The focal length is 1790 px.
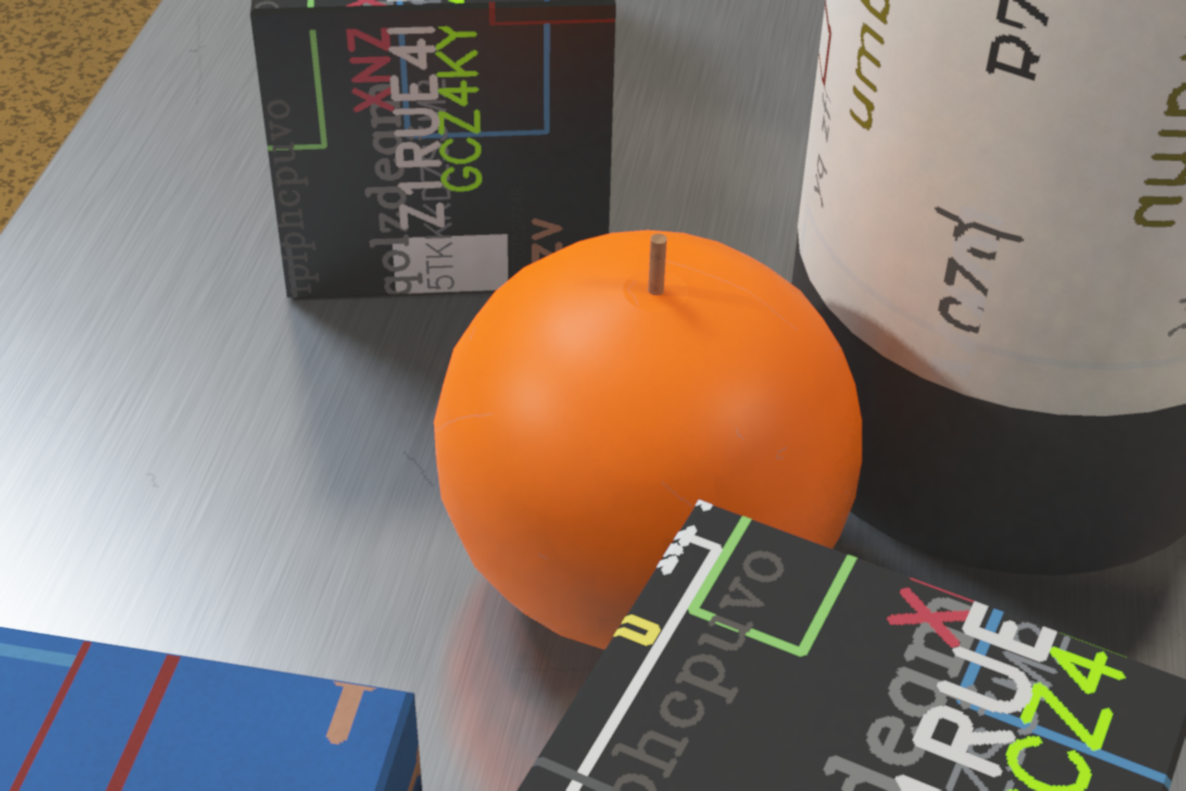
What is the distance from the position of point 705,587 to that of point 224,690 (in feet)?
0.190

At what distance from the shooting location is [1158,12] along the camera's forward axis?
242 mm

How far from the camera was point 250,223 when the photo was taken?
1.280ft

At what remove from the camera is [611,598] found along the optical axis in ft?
0.894

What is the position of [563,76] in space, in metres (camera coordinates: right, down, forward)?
(-0.006, -0.061, 0.339)

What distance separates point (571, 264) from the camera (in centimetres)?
28.4

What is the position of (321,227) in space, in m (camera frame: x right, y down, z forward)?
(-0.055, -0.034, 0.359)

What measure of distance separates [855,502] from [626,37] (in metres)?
0.166

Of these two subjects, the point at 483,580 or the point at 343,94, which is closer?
the point at 483,580

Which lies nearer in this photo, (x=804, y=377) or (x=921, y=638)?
(x=921, y=638)

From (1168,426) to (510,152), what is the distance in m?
0.134

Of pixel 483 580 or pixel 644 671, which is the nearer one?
pixel 644 671

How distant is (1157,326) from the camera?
11.05 inches

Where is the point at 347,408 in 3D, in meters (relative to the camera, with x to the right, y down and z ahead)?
(-0.048, 0.002, 0.349)

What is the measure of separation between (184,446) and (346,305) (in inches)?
1.96

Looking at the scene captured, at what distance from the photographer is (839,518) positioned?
284 mm

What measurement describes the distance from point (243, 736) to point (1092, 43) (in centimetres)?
14.6

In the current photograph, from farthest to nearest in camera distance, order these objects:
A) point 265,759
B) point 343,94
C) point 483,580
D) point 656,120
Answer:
point 656,120, point 343,94, point 483,580, point 265,759

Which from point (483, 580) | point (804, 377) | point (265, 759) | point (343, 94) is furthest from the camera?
point (343, 94)

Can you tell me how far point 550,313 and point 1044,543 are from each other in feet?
0.336

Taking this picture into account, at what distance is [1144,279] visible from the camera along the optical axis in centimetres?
27.3

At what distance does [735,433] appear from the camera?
0.265 meters

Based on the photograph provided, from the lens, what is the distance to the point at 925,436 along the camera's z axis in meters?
0.307
